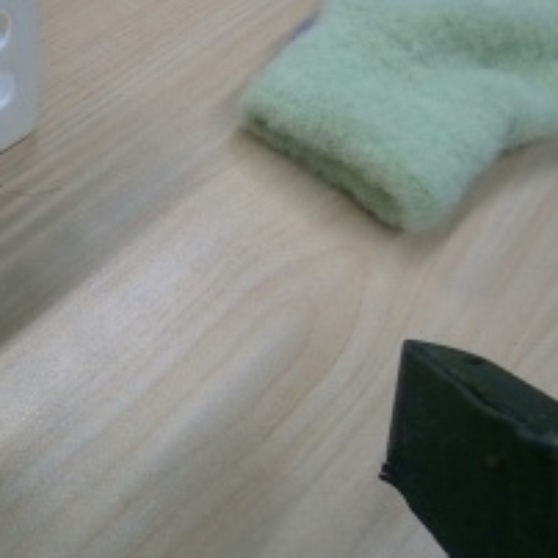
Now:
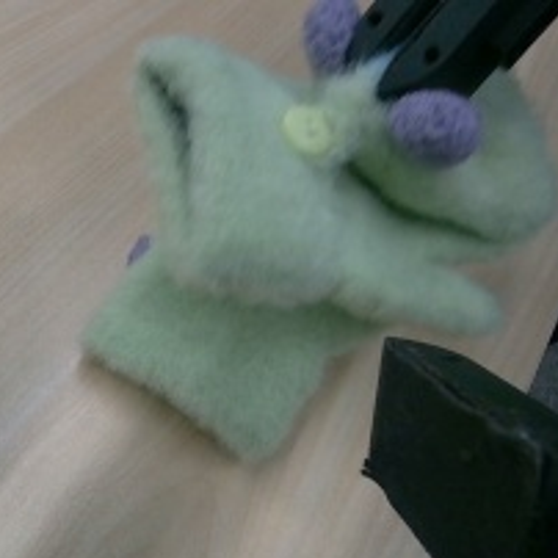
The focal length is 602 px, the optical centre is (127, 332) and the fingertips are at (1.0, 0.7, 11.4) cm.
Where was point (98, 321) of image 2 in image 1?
[265, 80]
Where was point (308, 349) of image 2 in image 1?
[486, 121]
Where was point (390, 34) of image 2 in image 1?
out of view
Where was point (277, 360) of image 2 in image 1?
[454, 127]
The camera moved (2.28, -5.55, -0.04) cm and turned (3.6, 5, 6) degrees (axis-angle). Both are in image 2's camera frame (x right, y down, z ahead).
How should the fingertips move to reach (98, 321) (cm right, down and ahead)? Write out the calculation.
Match in image 1: (265, 80)
Lens distortion: small
Corrected for the turn = (265, 80) rotated by (-3.6, -5, -6) degrees = (184, 117)
Parallax in y = 117 − 321 = -204 px
Pixels from centre = 117 − 332 = -215 px
Depth = (focal length × move down − pixels from centre × move ahead) ÷ parallax = (602 × (-5.55) − (-215) × (-0.04)) ÷ (-204) = (-3341.1 − 8.6) ÷ (-204) = -3349.7 ÷ (-204) = 16.4 cm
Right of the camera = (x − centre x) × depth ÷ focal length = (98 − 127) × 16.4 ÷ 602 = -0.8 cm
Down from the camera = (y − centre y) × depth ÷ focal length = (321 − 332) × 16.4 ÷ 602 = -0.3 cm
From the fingertips = (right, down, depth) − fingertips = (-0.8, -0.3, 16.4) − (1.0, 0.7, 11.4) = (-1.8, -1.0, 5.0) cm
Between the fingers? no
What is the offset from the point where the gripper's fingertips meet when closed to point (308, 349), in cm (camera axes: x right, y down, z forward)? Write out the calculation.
Match in image 1: (486, 121)
Lens distortion: small
Corrected for the turn = (486, 121) rotated by (-3.6, -5, -6) degrees = (392, 140)
Parallax in y = 140 − 349 = -209 px
Pixels from centre = 140 − 332 = -192 px
Depth = (focal length × move down − pixels from centre × move ahead) ÷ parallax = (602 × (-5.55) − (-192) × (-0.04)) ÷ (-209) = (-3341.1 − 7.68) ÷ (-209) = -3348.78 ÷ (-209) = 16.0 cm
Right of the camera = (x − centre x) × depth ÷ focal length = (308 − 127) × 16.0 ÷ 602 = 4.8 cm
Down from the camera = (y − centre y) × depth ÷ focal length = (349 − 332) × 16.0 ÷ 602 = 0.5 cm
From the fingertips = (right, down, depth) − fingertips = (4.8, 0.5, 16.0) − (1.0, 0.7, 11.4) = (3.8, -0.2, 4.6) cm
Between the fingers? no
